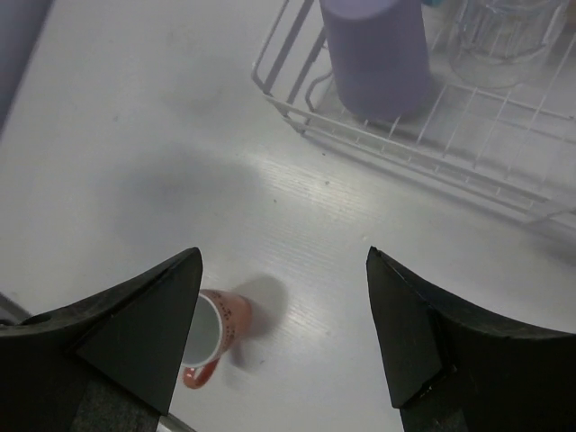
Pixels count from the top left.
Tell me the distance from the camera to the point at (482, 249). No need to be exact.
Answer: 33 centimetres.
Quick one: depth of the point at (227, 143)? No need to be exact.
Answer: 44 centimetres.
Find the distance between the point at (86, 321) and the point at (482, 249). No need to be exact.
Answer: 34 centimetres.
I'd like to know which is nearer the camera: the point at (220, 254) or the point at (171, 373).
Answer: The point at (171, 373).
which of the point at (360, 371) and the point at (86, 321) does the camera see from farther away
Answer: The point at (360, 371).
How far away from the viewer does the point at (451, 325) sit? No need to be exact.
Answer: 7 centimetres.
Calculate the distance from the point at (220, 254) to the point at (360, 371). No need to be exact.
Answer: 20 centimetres.
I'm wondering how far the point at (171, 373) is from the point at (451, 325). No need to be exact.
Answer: 9 centimetres.
